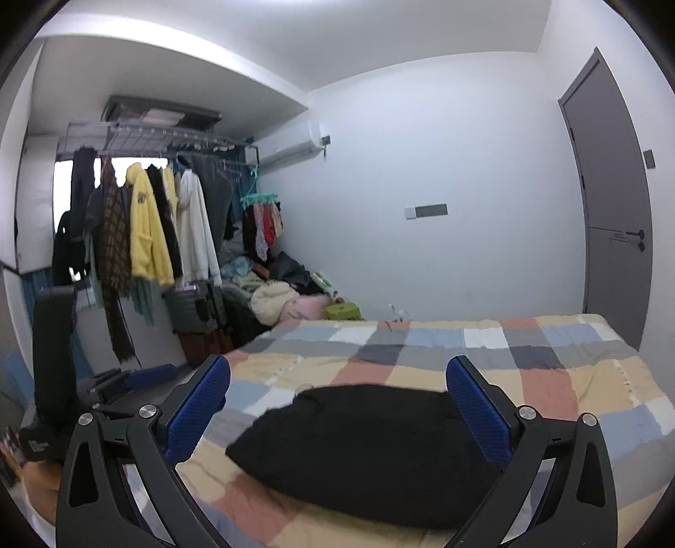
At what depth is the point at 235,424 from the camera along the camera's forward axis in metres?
0.639

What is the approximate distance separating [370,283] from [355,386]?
171.5cm

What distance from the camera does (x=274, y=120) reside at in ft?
7.199

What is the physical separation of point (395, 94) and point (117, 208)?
214.6 centimetres

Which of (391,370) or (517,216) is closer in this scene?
(391,370)

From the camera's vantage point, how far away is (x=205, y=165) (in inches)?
60.91

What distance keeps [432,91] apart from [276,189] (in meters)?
1.726

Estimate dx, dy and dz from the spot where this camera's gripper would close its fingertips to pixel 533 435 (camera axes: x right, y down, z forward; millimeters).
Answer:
(63, 14, -75)

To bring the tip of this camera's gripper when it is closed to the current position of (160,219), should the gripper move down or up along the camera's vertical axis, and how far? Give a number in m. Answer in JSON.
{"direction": "up", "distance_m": 0.365}

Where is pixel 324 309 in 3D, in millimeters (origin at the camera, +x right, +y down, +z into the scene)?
(-94, 237, 2181)

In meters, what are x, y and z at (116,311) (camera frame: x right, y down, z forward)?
(-1.169, 0.160, 1.015)

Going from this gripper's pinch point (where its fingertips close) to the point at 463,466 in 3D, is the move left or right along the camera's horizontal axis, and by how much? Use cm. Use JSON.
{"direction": "right", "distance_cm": 21.1}

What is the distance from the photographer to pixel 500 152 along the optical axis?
150.7 centimetres

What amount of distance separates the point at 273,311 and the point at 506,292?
191.0cm

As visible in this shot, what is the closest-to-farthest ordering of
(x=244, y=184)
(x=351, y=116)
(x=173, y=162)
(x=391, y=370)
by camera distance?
(x=391, y=370) < (x=173, y=162) < (x=351, y=116) < (x=244, y=184)

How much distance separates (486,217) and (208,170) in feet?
6.798

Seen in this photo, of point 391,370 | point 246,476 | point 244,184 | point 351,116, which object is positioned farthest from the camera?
point 244,184

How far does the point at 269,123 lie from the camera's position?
2225 millimetres

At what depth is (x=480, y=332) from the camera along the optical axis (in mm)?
950

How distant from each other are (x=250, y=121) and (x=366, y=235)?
1588 millimetres

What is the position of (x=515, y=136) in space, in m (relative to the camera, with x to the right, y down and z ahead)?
(1.384, -1.114, 1.405)

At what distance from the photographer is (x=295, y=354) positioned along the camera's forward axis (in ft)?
3.511

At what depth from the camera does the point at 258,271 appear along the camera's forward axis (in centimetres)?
230.1

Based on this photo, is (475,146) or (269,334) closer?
(269,334)

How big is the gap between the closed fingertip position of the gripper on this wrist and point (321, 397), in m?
0.467

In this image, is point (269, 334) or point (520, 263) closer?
point (269, 334)

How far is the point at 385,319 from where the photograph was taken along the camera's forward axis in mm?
2260
